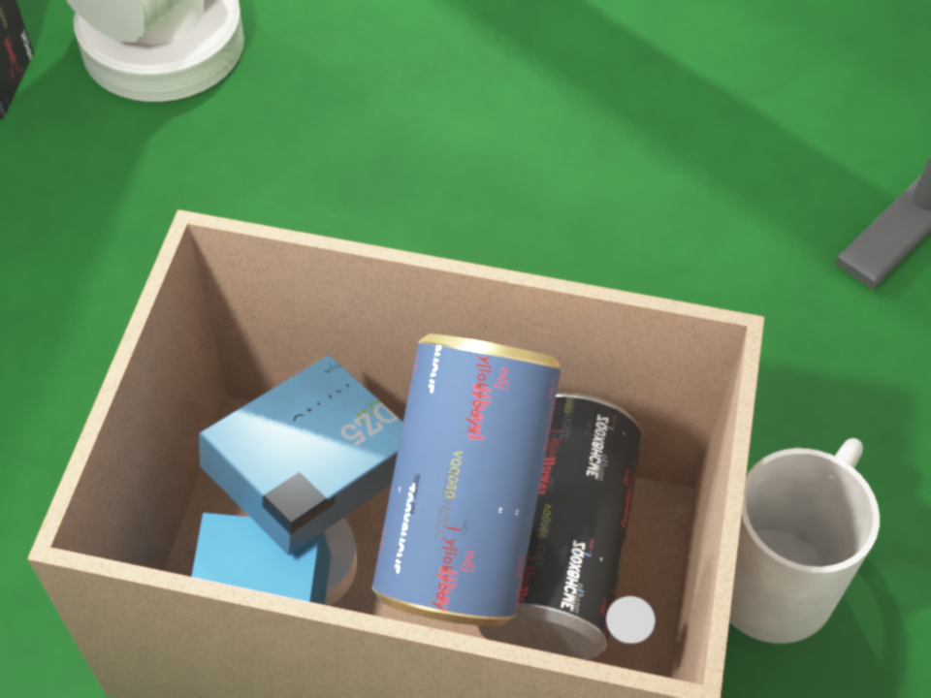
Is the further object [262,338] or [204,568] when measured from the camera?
[262,338]

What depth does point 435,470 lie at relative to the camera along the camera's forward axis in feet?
1.957

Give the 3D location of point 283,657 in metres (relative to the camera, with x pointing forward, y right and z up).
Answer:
(0.629, -0.083, -0.141)

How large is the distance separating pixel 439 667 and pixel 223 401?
290 mm

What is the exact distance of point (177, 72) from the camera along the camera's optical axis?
0.954 m

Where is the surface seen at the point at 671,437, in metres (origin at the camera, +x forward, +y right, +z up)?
(0.769, 0.115, -0.050)

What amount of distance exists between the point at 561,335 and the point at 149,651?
0.257 metres

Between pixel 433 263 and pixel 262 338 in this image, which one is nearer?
pixel 433 263

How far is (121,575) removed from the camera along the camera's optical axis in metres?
0.592

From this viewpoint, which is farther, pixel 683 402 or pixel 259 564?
pixel 683 402

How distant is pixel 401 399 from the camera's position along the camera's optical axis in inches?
31.42

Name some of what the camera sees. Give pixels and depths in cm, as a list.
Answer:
- can (576, 530): 65.8 cm

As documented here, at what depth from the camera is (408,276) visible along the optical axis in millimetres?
697

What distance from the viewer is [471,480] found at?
23.36 inches

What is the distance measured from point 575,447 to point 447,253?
0.860 feet

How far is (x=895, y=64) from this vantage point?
1012mm

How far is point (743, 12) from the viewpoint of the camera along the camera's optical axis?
3.412ft

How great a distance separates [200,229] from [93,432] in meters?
0.127
